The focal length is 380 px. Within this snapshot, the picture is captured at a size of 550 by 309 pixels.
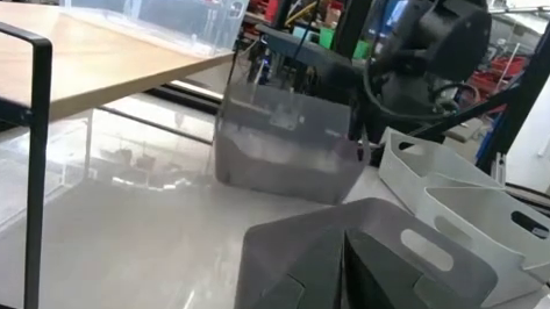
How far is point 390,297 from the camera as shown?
6.3cm

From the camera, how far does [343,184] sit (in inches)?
19.55

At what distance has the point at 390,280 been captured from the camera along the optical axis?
0.225 feet

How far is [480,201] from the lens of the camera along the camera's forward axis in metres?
0.544

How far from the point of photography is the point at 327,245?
8.8 cm

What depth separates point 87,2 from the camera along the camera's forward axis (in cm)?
58.4

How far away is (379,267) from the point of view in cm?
7.5

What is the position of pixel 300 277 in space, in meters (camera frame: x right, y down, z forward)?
(0.005, 0.024, 0.071)

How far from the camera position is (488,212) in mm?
538

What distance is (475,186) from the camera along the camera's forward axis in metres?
0.534

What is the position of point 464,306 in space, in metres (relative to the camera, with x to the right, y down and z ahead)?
(0.031, 0.025, 0.058)

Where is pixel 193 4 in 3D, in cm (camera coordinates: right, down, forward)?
(-11.9, -22.2, 58.3)
